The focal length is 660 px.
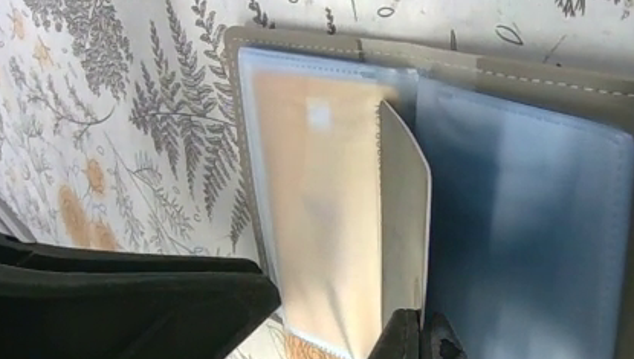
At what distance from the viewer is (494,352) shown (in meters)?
0.156

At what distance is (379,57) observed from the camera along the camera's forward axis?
0.175 metres

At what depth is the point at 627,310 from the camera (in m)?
0.127

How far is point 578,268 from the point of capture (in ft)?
0.435

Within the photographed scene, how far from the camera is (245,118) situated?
224mm

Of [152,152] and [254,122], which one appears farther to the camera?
[152,152]

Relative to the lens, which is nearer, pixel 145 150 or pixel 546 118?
pixel 546 118

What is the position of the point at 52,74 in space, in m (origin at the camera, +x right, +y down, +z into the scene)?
(-0.129, -0.051, 0.361)

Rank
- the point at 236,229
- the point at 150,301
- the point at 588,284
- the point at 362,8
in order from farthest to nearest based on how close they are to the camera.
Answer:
the point at 236,229 > the point at 150,301 > the point at 362,8 > the point at 588,284

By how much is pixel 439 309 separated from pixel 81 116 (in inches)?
9.42

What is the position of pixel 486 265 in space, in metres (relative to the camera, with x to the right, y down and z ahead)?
(0.040, 0.020, 0.152)

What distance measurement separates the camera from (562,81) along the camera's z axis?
0.435 ft

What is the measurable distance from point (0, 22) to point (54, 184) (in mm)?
91

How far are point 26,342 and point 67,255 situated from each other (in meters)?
0.037

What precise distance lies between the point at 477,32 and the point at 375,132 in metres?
0.040

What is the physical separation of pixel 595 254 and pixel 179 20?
175 millimetres

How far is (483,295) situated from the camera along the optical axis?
154mm

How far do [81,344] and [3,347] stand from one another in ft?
0.064

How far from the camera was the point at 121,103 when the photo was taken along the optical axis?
30.8 cm

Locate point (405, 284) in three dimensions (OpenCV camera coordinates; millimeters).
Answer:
(24, 29, 177)

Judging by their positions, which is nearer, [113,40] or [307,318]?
[307,318]

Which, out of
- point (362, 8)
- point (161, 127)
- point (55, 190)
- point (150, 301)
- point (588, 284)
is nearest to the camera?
point (588, 284)

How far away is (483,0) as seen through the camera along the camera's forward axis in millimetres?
146
